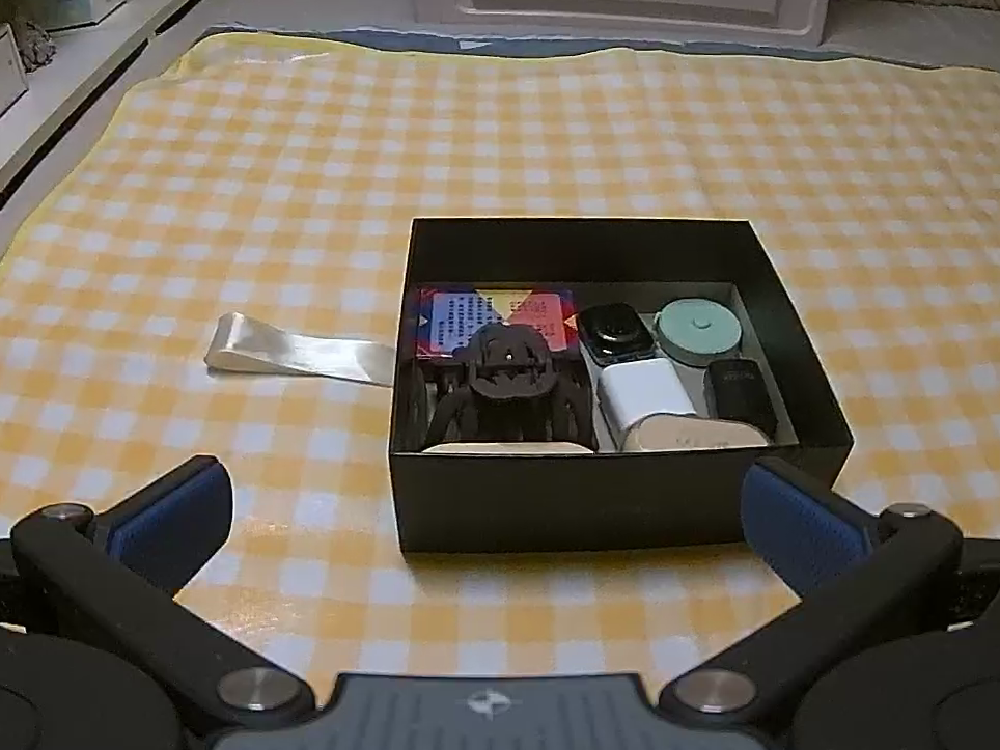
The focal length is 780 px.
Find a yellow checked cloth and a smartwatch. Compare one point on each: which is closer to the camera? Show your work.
Yellow checked cloth: pixel (593, 149), depth ≈ 63.8 cm
Smartwatch: pixel (616, 331), depth ≈ 44.5 cm
Compare the depths: 44.5 < 63.8
Closer: smartwatch
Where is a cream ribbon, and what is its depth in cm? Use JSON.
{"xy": [293, 357], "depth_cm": 42.3}
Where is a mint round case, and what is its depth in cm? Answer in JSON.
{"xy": [697, 331], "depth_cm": 44.4}
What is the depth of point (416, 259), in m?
0.438
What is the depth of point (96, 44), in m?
0.781
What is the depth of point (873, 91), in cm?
71.1
